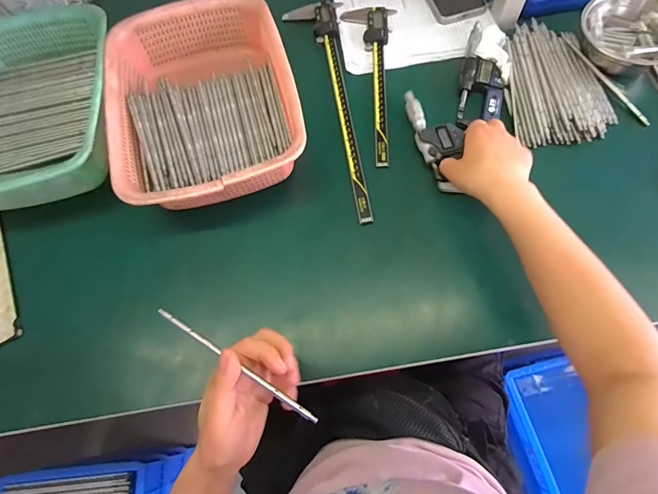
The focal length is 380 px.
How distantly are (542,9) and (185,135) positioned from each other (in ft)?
1.712

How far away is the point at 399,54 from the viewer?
54.0 centimetres

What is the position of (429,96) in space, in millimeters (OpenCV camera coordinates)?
(136, -202, 507)

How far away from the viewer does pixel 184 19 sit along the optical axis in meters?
0.514

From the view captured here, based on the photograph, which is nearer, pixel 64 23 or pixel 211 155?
pixel 211 155

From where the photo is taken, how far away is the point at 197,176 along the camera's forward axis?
0.417 metres

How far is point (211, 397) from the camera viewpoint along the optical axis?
285mm

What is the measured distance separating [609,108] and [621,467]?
17.28 inches

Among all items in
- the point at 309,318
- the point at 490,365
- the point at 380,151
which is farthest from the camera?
the point at 490,365

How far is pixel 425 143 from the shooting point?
467 mm

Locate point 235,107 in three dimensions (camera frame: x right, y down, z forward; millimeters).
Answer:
(-116, -173, 470)

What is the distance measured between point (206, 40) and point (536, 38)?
0.456 meters

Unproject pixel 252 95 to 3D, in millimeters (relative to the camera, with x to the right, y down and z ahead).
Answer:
(-97, -192, 480)

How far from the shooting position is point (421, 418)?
0.436 m

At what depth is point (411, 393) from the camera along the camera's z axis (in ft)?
1.657

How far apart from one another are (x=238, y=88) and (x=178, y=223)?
189mm

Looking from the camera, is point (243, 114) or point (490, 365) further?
point (490, 365)

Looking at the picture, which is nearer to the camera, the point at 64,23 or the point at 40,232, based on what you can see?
the point at 40,232

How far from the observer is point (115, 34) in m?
0.491

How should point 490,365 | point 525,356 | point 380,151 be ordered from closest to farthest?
point 380,151
point 490,365
point 525,356

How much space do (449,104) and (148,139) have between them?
38.0 cm

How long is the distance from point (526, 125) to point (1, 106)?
70.3cm

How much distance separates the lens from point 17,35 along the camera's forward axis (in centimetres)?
51.8
